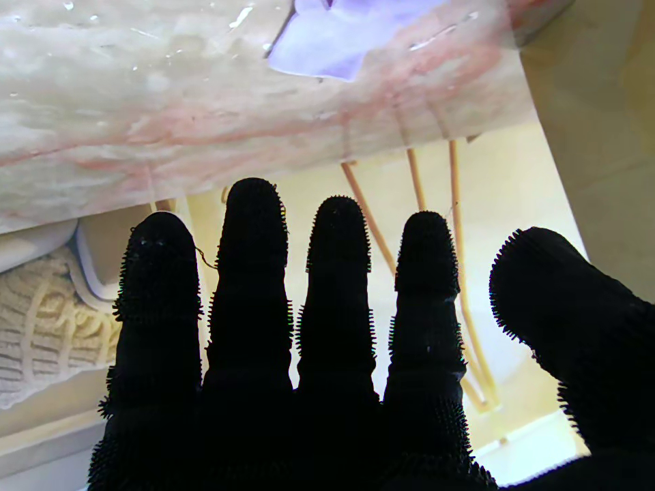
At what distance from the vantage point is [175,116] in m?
0.25

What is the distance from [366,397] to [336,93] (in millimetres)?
234

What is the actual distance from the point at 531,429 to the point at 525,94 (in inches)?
17.24

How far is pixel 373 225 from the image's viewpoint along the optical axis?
539 mm

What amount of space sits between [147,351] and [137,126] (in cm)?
21.4

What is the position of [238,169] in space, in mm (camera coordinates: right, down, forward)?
(-94, -80, 398)

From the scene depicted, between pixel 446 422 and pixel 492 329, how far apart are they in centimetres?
51.3

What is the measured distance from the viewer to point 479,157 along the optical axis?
561 millimetres

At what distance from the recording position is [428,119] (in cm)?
38.8

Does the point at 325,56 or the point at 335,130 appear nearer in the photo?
the point at 325,56

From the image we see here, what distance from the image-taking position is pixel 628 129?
0.22 metres

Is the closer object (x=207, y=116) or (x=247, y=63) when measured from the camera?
(x=247, y=63)

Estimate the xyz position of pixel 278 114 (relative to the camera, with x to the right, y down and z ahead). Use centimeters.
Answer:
(-3.8, -10.0, 28.6)

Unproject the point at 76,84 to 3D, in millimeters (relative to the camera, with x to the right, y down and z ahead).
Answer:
(-129, -83, 193)

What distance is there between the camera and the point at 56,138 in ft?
0.78

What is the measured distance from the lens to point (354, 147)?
0.42 meters

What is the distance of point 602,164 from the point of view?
0.24m

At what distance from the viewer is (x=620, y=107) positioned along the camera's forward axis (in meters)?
0.22

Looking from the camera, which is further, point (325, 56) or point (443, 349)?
point (325, 56)

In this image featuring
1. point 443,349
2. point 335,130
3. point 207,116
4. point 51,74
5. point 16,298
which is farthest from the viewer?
point 16,298

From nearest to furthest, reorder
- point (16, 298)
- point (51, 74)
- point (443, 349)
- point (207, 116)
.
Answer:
1. point (443, 349)
2. point (51, 74)
3. point (207, 116)
4. point (16, 298)

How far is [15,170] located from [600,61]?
397 mm

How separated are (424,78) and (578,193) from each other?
14.1 centimetres
